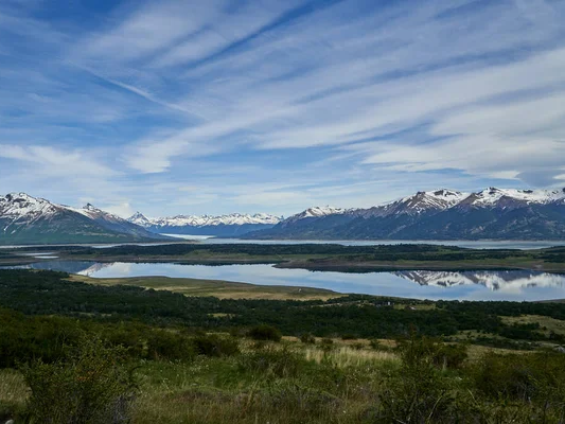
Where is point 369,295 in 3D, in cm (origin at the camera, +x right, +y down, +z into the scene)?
(1606, 1546, 7722)

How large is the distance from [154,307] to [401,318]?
32.7 metres

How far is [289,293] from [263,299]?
10298 mm

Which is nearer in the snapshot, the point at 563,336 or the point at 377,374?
the point at 377,374

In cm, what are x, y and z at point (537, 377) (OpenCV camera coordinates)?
(575, 374, 945)

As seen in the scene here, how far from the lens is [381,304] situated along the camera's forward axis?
206 ft

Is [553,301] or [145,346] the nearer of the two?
[145,346]

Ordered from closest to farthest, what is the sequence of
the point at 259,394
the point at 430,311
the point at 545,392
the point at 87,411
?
the point at 87,411, the point at 545,392, the point at 259,394, the point at 430,311

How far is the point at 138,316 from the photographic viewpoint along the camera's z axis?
48.9 metres

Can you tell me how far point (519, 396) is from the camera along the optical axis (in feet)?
28.7

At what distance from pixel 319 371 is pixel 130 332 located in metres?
9.86

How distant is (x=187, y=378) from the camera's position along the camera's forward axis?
37.9 ft

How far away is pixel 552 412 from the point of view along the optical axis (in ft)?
19.3

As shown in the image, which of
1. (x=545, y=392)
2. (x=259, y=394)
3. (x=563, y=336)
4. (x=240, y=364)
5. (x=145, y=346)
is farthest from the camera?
(x=563, y=336)

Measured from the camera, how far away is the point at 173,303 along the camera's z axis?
61513 millimetres

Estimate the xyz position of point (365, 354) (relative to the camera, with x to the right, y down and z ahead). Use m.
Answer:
(3.40, 5.89, 17.20)

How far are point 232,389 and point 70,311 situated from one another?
173 ft

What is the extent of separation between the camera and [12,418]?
681 cm

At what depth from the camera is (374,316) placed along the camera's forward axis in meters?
52.7

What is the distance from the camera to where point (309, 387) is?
7.97 metres

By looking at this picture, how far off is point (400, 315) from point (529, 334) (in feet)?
46.7

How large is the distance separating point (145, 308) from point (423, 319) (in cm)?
3588

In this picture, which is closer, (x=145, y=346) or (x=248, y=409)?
(x=248, y=409)
